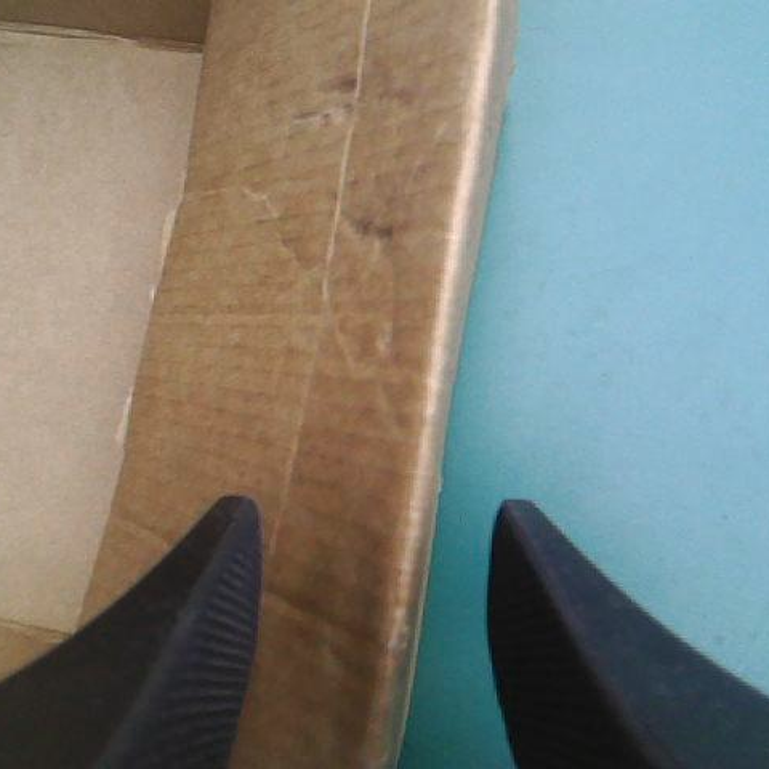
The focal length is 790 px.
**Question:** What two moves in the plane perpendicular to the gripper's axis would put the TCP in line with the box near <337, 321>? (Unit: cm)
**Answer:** left: 1, up: 3

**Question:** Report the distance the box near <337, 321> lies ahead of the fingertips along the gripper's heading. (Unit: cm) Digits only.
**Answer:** 3

